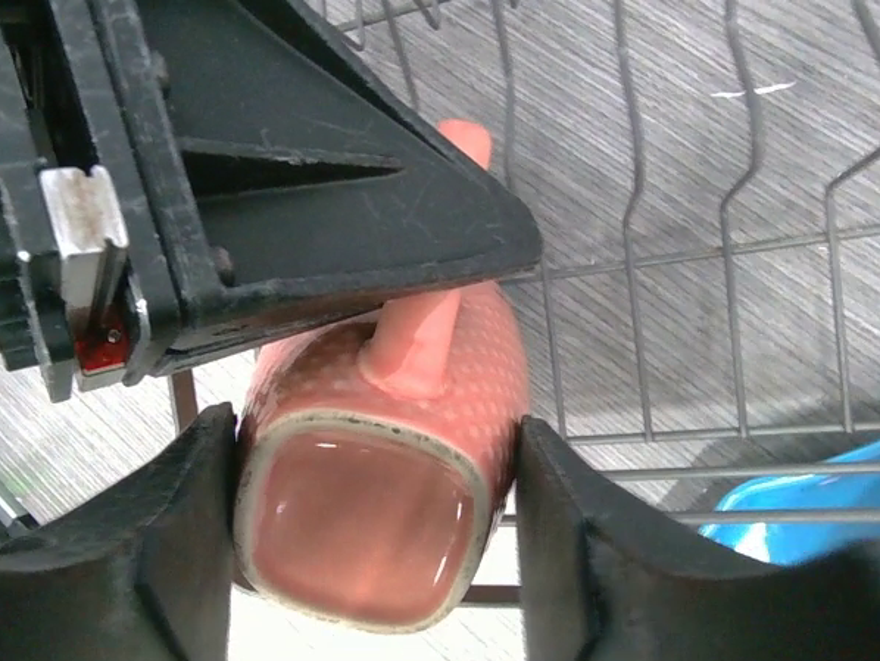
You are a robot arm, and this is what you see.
If the end effector travels 30 centimetres straight along where it's pointed, does it stop short of the dish rack located at (752, 146)?
=> no
Distance from the end of the fingers to the pinkish-tan mug located at (389, 396), please.
=> My estimate: 3.3 centimetres.
left or right to line up w/ the dish rack located at (752, 146)?
=> The answer is right.
